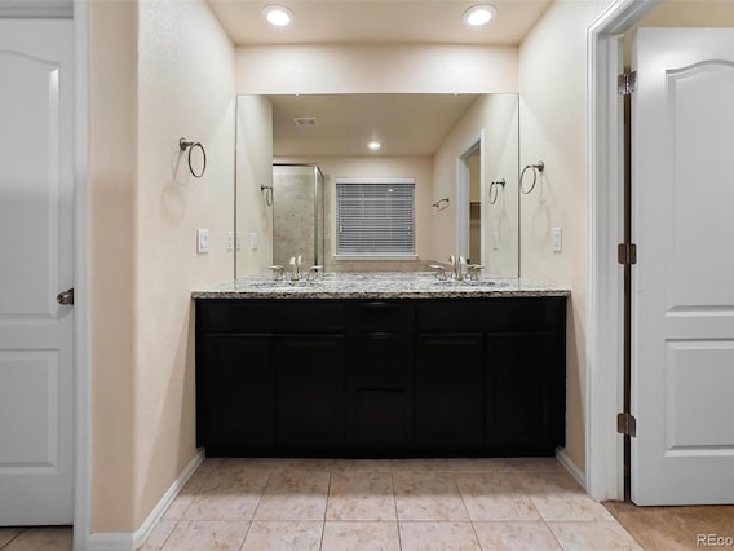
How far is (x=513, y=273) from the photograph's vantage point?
282 cm

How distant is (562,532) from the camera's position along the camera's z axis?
1.69 m

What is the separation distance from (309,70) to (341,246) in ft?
3.74

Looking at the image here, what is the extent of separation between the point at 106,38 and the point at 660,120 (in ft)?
7.21

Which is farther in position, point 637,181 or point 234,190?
point 234,190

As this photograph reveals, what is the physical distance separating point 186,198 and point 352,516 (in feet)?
5.23

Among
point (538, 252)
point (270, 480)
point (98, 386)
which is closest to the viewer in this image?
point (98, 386)

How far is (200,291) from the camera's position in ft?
7.15

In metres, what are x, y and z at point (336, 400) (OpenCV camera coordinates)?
(-0.16, 0.64, 2.22)

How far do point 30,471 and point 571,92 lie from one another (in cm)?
286

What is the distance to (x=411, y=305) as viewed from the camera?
7.25 feet

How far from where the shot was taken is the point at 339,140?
9.36 ft

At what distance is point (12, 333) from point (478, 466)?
2151 mm

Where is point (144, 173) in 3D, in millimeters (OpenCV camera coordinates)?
(-847, -385, 1644)

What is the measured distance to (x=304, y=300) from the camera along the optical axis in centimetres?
221

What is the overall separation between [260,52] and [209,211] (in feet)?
3.79

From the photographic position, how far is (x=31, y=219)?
1.67 m

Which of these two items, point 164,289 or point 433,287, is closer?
point 164,289

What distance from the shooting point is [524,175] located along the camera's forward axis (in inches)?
107

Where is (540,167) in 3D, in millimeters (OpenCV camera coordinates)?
(991, -616, 2471)

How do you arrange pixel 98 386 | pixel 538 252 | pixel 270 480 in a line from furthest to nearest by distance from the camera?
pixel 538 252 > pixel 270 480 > pixel 98 386

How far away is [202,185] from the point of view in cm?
225

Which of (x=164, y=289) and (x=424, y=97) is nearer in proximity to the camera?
(x=164, y=289)
